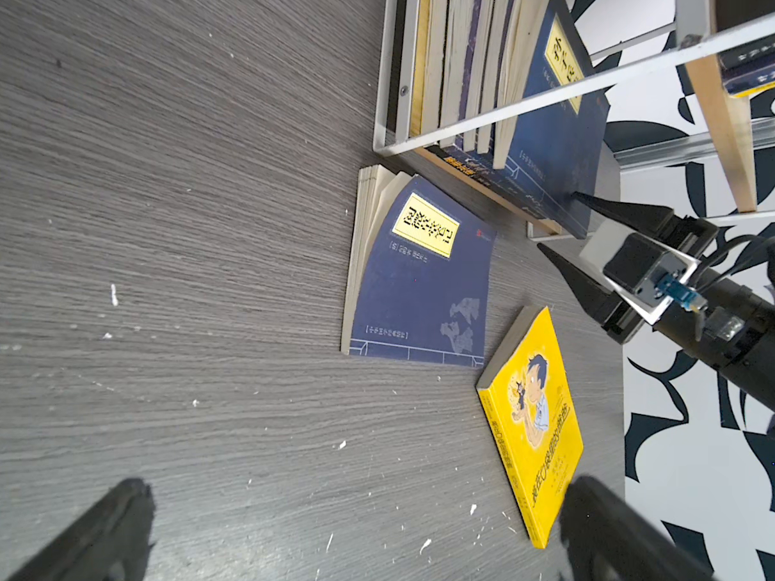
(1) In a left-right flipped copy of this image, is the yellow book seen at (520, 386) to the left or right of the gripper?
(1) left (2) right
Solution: 1
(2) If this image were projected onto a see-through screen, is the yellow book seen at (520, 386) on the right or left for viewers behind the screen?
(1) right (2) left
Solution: 2
